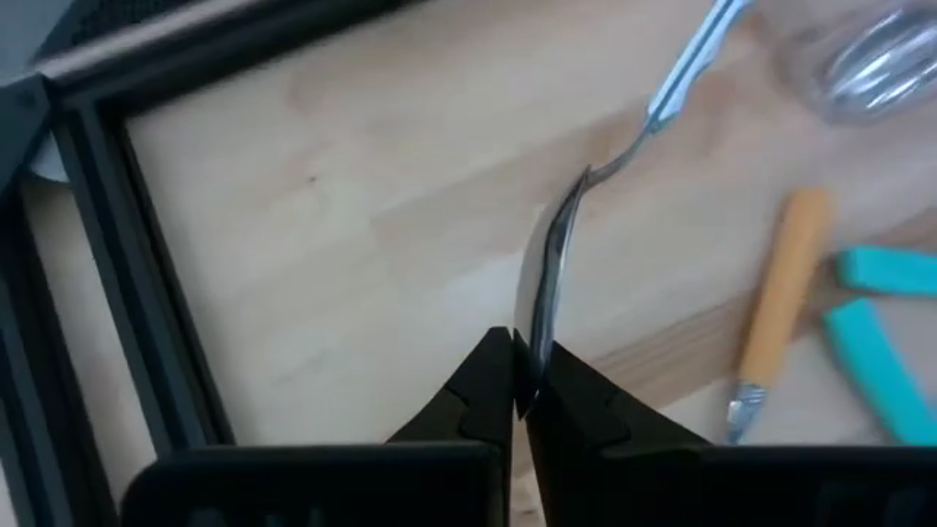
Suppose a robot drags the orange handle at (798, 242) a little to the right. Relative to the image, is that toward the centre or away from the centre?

away from the centre

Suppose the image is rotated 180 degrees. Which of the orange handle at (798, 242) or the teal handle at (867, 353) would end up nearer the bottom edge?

the orange handle

